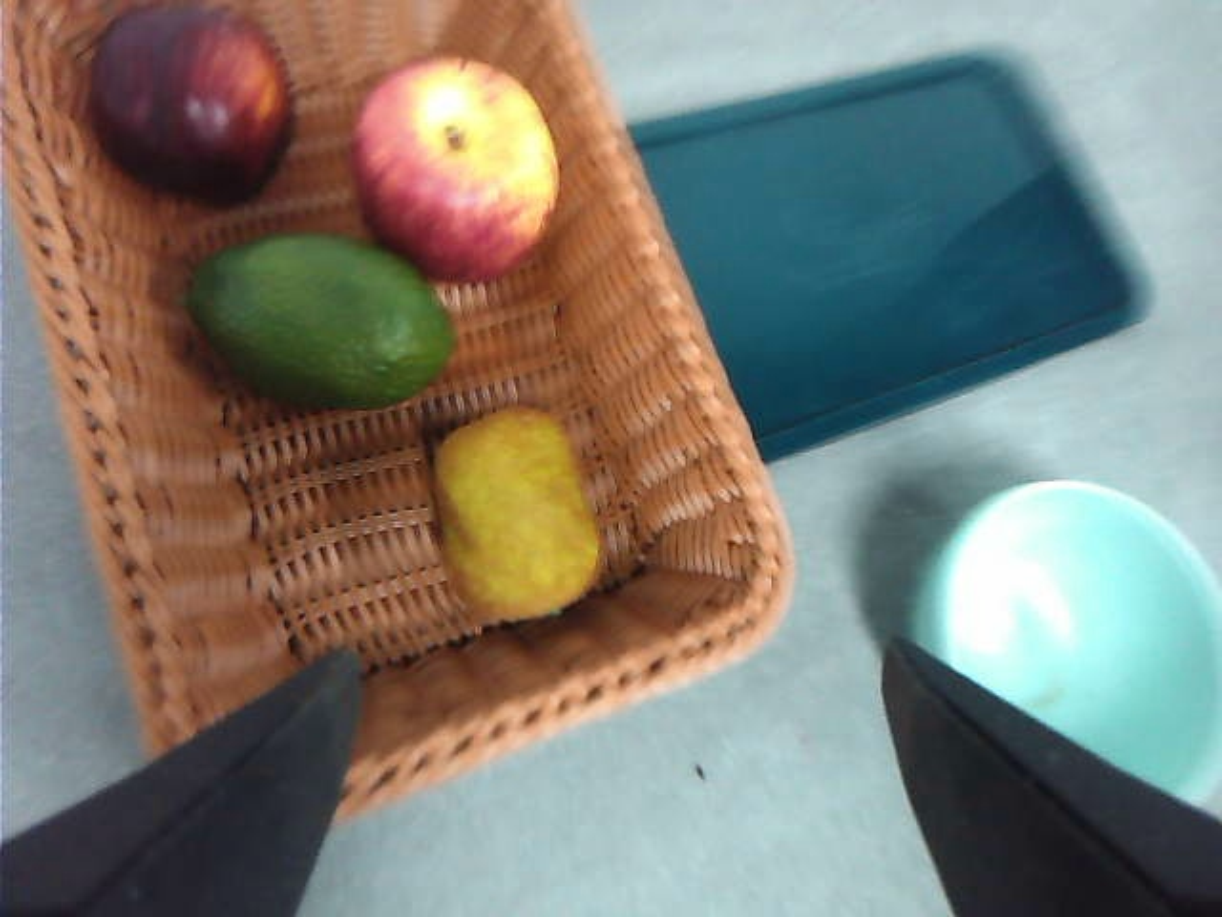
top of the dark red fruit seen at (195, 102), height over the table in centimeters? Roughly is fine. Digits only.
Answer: 7
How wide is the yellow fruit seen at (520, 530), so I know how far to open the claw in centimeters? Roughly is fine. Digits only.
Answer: 5
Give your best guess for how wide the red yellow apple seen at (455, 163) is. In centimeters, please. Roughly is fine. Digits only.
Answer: 7
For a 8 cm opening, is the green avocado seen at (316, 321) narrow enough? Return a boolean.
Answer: True
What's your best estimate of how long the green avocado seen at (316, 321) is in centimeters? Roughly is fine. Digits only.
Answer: 8
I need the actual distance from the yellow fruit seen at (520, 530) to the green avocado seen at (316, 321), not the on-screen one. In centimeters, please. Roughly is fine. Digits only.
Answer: 9
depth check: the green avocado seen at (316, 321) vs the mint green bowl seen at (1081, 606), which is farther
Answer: mint green bowl
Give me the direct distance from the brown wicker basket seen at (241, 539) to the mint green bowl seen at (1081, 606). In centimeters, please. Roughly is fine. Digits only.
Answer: 33
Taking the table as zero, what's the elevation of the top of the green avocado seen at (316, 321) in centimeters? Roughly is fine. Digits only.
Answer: 6
